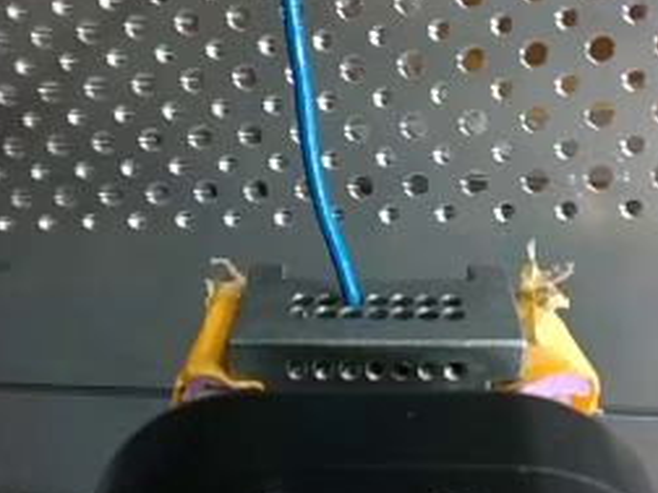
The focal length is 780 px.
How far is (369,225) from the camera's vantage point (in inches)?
10.88

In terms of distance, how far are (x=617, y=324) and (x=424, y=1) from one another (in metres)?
0.124

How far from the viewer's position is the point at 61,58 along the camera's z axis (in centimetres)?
30.2

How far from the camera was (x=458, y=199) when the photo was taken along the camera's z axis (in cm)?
26.4

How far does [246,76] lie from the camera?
282mm

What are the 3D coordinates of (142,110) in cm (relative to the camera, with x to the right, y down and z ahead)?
(-6.9, -5.0, 29.5)

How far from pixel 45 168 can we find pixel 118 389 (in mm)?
94

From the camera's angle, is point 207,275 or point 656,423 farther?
point 207,275

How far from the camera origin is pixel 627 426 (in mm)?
260

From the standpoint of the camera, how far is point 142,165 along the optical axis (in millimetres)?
300

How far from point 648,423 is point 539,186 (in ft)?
0.290

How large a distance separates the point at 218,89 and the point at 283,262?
6.6 centimetres

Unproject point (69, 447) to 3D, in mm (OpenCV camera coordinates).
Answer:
(-110, 85, 338)

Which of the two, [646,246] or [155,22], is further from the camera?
[155,22]

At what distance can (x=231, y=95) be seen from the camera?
283 millimetres

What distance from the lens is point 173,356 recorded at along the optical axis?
1.024 feet

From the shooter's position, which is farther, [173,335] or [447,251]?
[173,335]

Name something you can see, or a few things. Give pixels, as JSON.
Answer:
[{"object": "connector", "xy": [372, 324]}, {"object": "blue cable", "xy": [306, 126]}]
